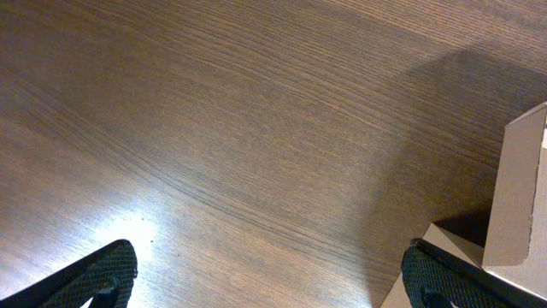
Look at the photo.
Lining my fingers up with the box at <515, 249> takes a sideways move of 17 cm to the right.
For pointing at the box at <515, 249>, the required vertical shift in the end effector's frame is down.
